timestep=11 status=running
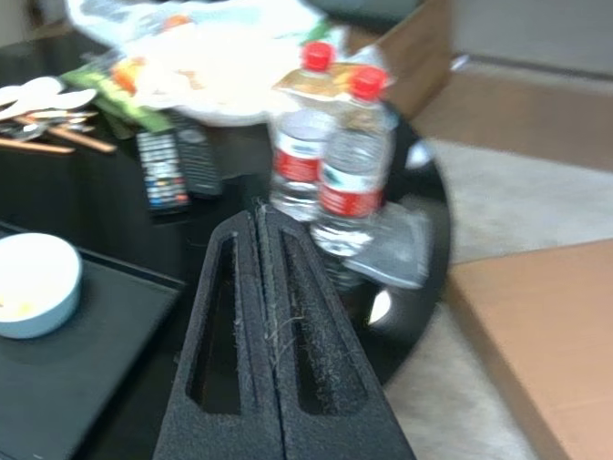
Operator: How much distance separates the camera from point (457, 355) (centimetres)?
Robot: Approximately 116 cm
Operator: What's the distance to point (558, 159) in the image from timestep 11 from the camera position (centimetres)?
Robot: Approximately 171 cm
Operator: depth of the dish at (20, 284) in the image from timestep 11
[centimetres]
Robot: Approximately 59 cm
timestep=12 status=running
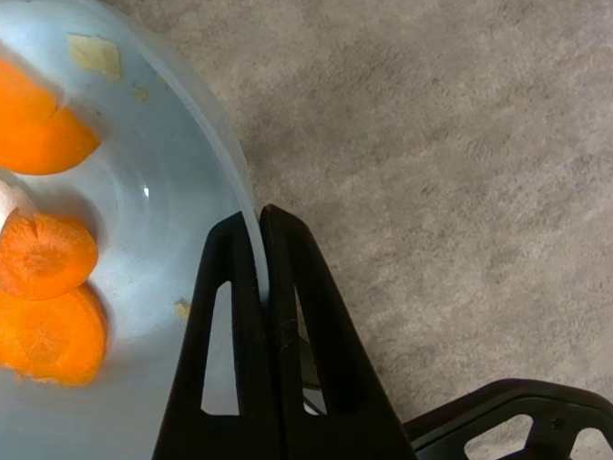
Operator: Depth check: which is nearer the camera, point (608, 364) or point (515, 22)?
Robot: Point (515, 22)
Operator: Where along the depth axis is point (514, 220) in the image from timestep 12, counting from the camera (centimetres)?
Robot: Approximately 83 cm
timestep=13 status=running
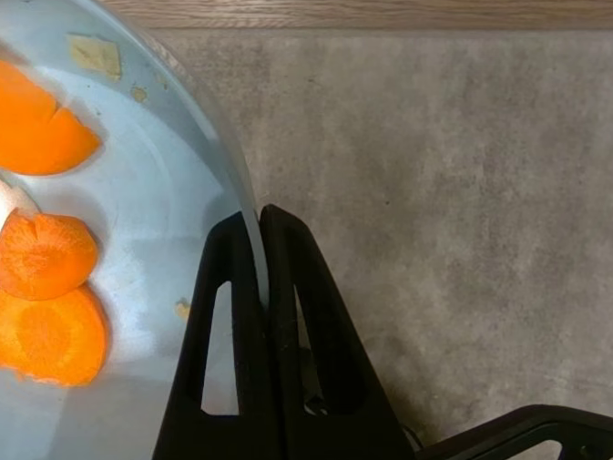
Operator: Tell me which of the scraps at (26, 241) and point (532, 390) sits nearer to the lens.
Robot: The scraps at (26, 241)
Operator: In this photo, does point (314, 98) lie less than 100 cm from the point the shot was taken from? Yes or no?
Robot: Yes
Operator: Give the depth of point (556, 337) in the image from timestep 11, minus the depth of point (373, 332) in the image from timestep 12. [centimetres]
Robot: 26 cm
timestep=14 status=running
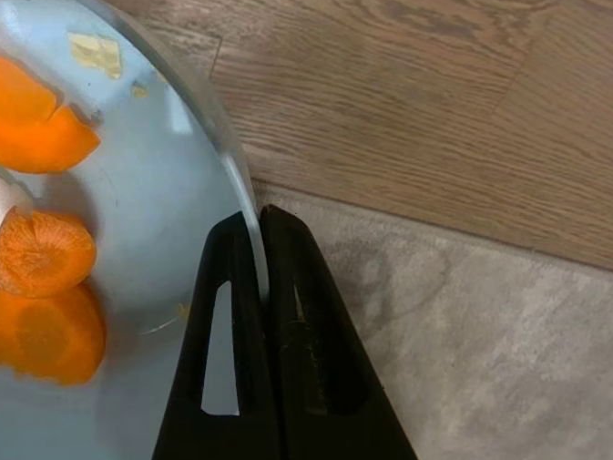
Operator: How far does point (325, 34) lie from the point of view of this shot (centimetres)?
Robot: Approximately 60 cm
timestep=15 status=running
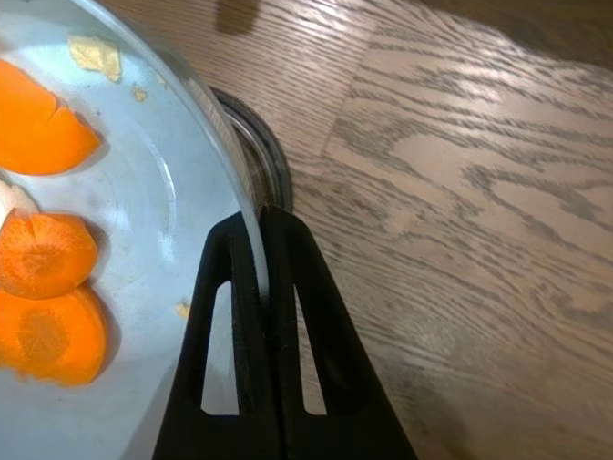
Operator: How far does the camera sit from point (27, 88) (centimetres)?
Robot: Approximately 13 cm
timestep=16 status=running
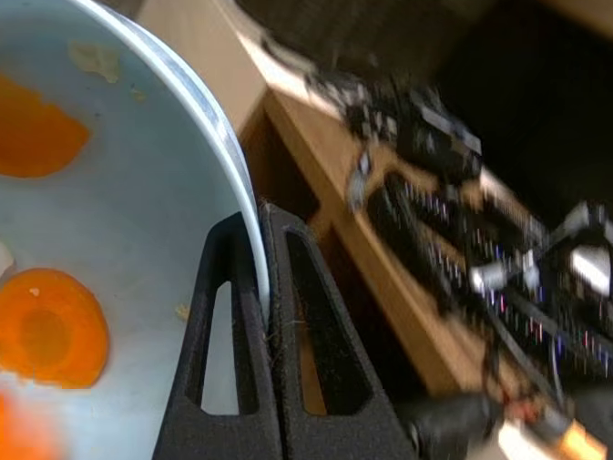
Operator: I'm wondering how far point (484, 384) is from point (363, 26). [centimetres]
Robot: Approximately 49 cm
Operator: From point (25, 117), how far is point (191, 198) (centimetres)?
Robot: Approximately 5 cm
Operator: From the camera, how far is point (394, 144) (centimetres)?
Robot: Approximately 57 cm
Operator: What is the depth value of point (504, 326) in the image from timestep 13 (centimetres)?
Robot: Approximately 84 cm
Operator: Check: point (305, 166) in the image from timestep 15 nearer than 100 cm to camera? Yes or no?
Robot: Yes
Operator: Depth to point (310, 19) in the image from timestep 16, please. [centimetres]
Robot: Approximately 70 cm
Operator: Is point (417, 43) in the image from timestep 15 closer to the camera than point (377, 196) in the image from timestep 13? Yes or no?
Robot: Yes
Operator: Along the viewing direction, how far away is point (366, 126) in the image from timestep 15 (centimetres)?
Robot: Approximately 57 cm
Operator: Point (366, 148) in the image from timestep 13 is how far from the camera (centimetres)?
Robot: Approximately 77 cm
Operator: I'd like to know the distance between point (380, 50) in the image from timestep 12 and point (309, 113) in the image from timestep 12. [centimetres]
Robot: Approximately 11 cm
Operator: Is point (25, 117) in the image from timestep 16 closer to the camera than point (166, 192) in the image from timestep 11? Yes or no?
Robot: Yes
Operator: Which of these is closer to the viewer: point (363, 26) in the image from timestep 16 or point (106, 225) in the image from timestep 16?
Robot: Point (106, 225) in the image from timestep 16
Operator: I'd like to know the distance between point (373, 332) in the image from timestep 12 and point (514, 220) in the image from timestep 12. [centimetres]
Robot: Approximately 24 cm
